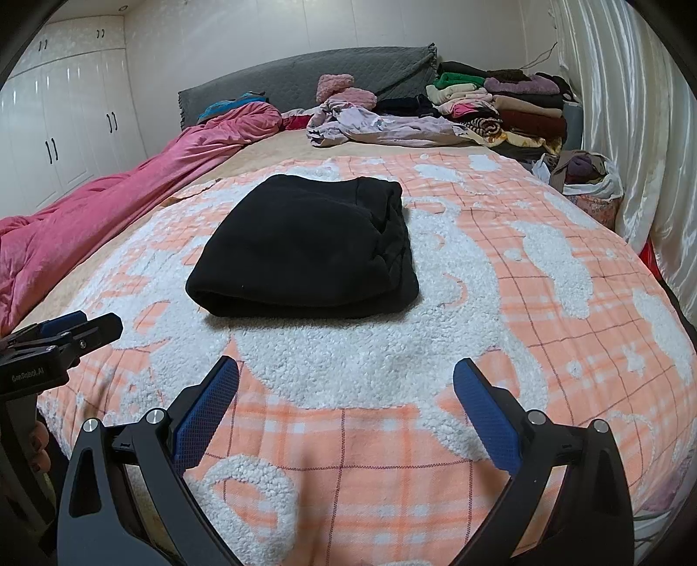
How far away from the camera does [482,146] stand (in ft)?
2.510

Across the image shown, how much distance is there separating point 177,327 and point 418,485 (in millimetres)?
251

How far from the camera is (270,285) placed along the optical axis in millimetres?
203

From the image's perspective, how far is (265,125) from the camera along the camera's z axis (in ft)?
4.527

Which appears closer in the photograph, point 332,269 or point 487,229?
point 332,269

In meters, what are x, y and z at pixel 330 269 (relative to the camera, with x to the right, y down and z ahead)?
(-0.012, -0.013, 0.204)

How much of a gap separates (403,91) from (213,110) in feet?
4.778

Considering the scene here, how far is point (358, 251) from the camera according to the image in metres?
0.202

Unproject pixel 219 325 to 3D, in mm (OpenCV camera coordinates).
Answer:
(-117, 36, 226)

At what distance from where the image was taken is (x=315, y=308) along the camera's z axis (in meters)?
0.219

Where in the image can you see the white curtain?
(631, 109)

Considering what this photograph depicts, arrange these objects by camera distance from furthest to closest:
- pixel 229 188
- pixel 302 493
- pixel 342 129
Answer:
pixel 342 129
pixel 229 188
pixel 302 493

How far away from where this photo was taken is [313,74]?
1543mm

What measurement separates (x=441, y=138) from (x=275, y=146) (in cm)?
70.8

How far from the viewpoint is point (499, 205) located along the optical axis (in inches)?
14.13

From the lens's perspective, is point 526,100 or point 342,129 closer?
point 342,129

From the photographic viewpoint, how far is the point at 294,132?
1.398 meters

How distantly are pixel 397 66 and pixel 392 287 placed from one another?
2108mm
